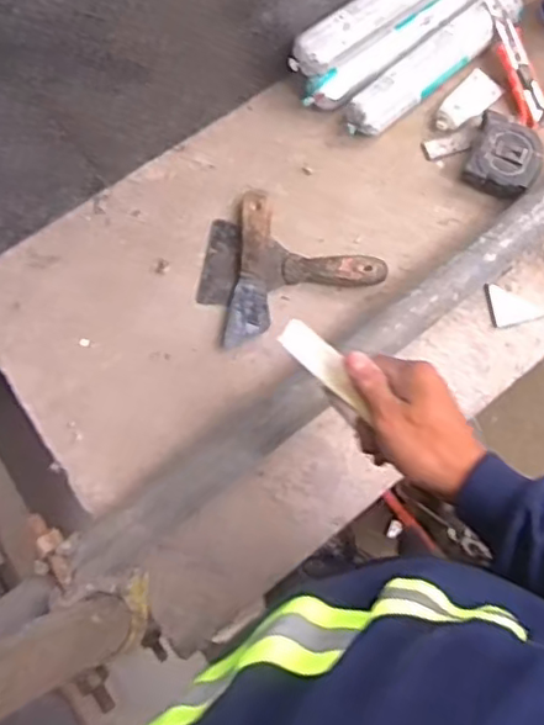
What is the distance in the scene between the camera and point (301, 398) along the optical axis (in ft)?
2.311

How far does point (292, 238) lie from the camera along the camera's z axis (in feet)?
2.557

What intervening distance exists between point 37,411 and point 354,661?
0.548 m

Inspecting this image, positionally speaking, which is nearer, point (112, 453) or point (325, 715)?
point (325, 715)

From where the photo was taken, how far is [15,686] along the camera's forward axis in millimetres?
496

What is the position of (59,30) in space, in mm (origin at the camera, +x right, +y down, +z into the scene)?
(-171, -270, 562)

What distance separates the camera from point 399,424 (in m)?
0.497

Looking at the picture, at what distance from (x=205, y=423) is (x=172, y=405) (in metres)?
0.040

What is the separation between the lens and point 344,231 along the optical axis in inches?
30.83

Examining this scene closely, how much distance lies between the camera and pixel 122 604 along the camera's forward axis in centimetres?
70.8

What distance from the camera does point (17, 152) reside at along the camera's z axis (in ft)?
2.217

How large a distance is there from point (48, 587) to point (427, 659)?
49.0 centimetres

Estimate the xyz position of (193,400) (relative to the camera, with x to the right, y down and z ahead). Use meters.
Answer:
(-0.079, 0.034, 0.783)

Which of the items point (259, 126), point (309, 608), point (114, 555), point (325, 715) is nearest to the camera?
point (325, 715)

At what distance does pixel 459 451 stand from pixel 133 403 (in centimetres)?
40.7

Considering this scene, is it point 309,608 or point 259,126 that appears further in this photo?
point 259,126

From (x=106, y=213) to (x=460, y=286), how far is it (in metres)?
0.403

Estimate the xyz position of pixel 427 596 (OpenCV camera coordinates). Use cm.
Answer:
(7.9, 11.2, 36.7)

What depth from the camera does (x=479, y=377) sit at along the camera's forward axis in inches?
29.64

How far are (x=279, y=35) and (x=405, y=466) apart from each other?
1.676ft

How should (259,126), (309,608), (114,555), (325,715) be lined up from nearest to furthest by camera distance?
(325,715) → (309,608) → (114,555) → (259,126)

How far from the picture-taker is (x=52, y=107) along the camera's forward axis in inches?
25.36

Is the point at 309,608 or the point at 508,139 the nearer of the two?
the point at 309,608
